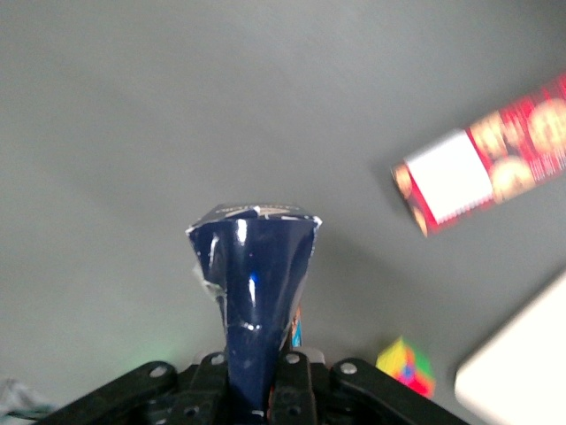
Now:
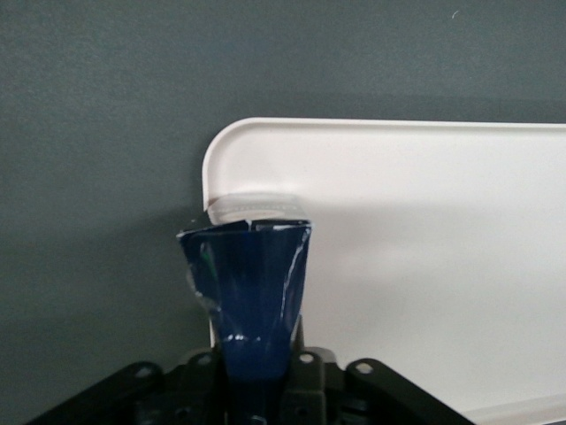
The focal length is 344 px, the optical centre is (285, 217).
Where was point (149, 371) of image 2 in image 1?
on the gripper
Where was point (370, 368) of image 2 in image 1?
on the gripper
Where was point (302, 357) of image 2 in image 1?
on the gripper
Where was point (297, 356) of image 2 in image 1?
on the gripper
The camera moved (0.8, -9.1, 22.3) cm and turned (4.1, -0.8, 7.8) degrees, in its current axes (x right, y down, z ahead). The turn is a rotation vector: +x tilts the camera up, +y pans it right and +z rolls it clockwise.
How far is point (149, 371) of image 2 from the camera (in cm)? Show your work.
Match in image 1: it moves with the camera, so can't triangulate
Depth by eye: about 10.9 cm
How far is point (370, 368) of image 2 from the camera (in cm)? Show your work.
Match in image 1: it moves with the camera, so can't triangulate
Depth by eye: about 10.6 cm
